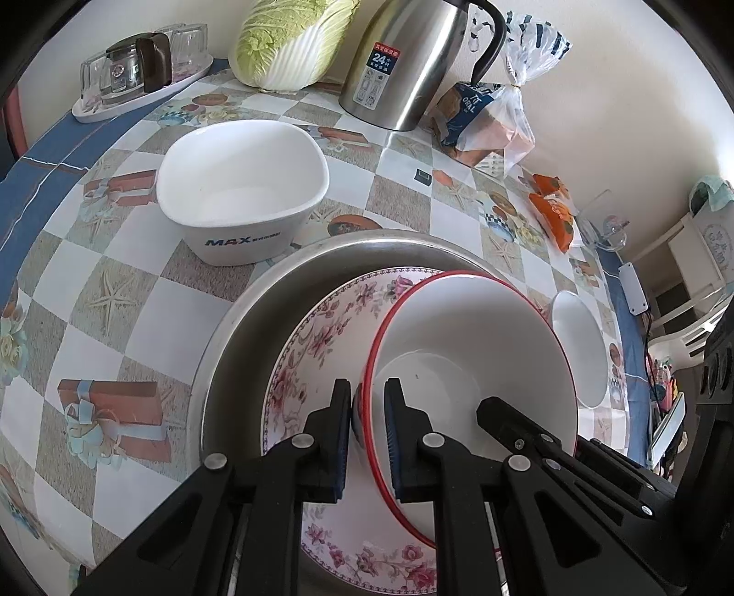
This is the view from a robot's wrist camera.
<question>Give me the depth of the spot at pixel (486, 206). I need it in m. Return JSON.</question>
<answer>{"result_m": 0.322}</answer>
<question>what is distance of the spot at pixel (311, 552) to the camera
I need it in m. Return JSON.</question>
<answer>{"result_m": 0.081}</answer>
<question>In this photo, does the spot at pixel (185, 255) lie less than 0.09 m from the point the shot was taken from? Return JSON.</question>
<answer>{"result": false}</answer>
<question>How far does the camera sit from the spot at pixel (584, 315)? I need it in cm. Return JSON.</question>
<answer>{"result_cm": 23.2}</answer>
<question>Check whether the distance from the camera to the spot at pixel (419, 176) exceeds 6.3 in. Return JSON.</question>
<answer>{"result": true}</answer>
